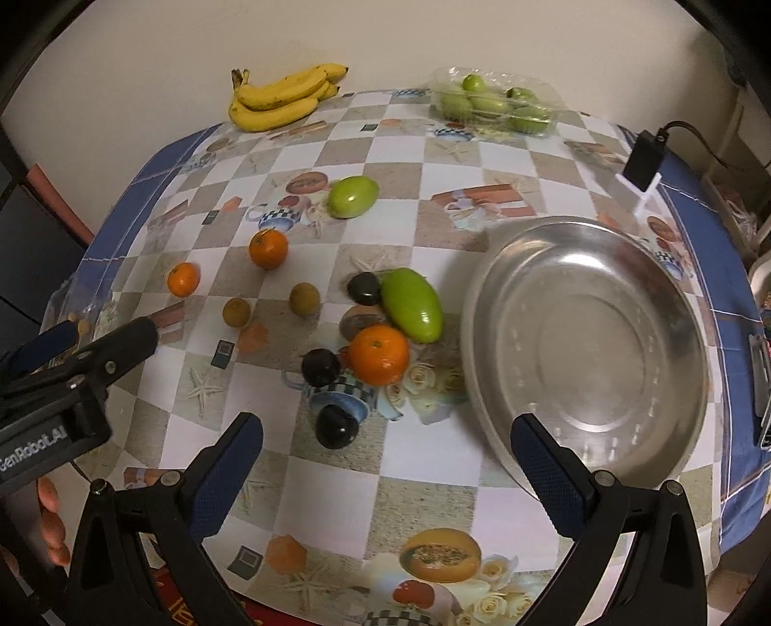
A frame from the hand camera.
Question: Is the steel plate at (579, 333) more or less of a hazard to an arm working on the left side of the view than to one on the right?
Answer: less

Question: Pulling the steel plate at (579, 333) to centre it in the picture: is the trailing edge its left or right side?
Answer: right

